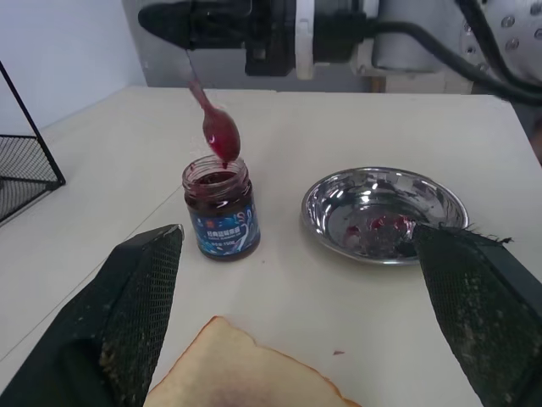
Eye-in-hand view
nearer item, the surface at 523,65 vs the spoon: the surface at 523,65
jam pixel: 219,208
3D dist the surface at 462,311 to the surface at 478,264: 1.3 cm
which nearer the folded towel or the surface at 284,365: can't see any folded towel
the surface at 282,172 distance to camera: 40.5 cm
